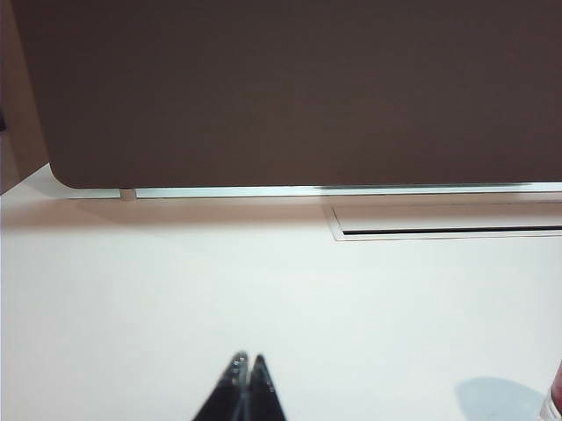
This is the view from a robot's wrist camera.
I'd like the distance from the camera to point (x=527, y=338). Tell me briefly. The distance between the lens and point (x=527, y=338) is 360 mm.
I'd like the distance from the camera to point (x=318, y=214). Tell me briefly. The distance between the lens and point (x=318, y=214) is 598 mm.
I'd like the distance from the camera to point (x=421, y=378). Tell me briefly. The distance between the lens and point (x=421, y=378) is 316 mm.
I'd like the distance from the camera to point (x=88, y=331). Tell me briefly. The distance between the lens and point (x=88, y=331) is 360 mm.
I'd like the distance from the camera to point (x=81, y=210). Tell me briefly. The distance between the lens and point (x=81, y=210) is 595 mm.
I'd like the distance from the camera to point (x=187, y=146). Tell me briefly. The distance between the lens and point (x=187, y=146) is 593 mm.
